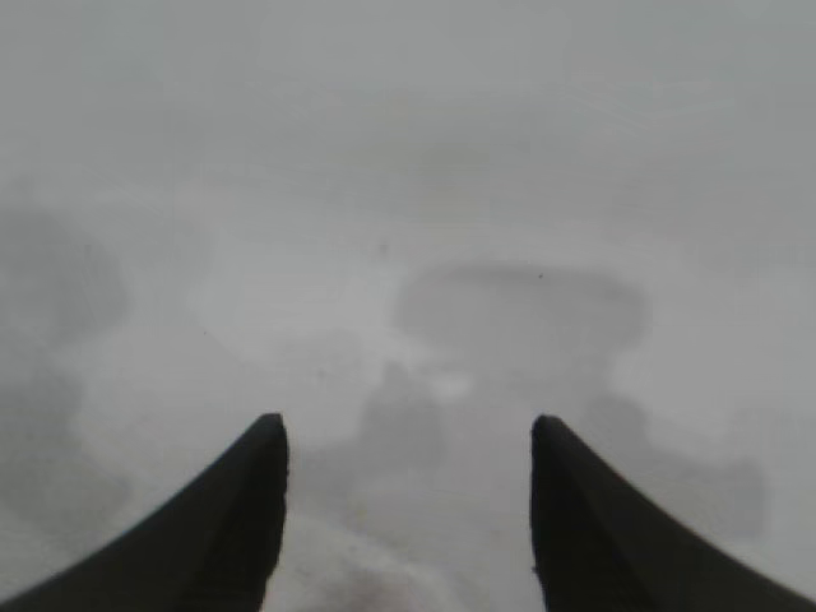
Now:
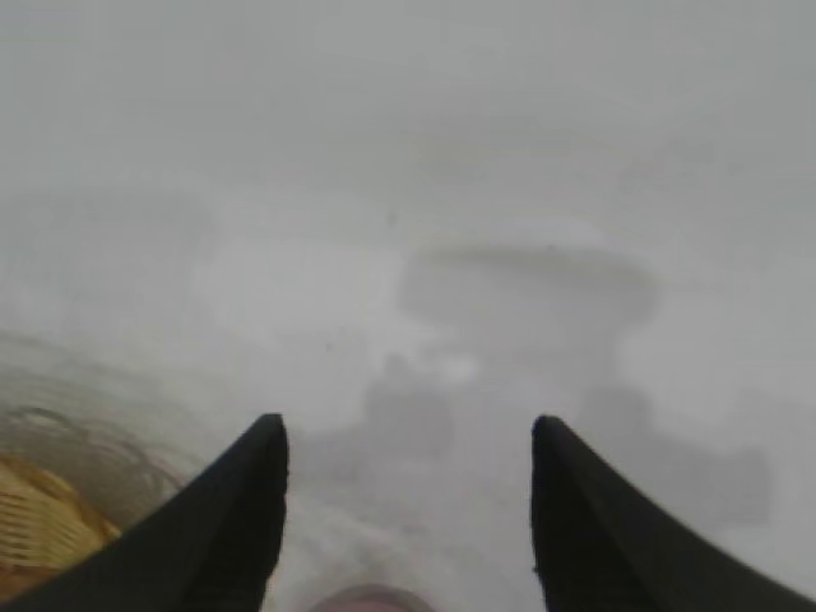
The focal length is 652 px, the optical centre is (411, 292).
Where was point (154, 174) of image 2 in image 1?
[150, 195]
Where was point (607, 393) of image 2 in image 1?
[602, 406]
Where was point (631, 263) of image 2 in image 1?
[623, 276]
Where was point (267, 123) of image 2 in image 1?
[261, 143]
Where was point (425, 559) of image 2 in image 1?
[423, 575]
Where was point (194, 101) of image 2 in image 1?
[189, 123]
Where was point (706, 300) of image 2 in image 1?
[698, 311]
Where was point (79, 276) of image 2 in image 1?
[76, 297]
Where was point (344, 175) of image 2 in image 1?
[338, 193]
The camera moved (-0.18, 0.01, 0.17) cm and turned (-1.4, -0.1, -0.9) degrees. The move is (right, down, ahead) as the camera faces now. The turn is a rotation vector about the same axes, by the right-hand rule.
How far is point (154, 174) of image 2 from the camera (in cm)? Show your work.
Match in image 1: (150, 195)
Lens distortion: small
Corrected for the turn = (150, 195) rotated by (1.4, 0.1, 0.9) degrees = (152, 175)
Parallax in x = 152 − 154 = -2 px, too small to triangulate
Depth ≈ 25.4 cm
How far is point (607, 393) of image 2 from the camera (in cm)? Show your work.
Match in image 1: (602, 406)
Lens distortion: small
Corrected for the turn = (602, 406) rotated by (1.4, 0.1, 0.9) degrees = (601, 393)
Parallax in x = 601 − 607 = -6 px, too small to triangulate
Depth ≈ 21.3 cm
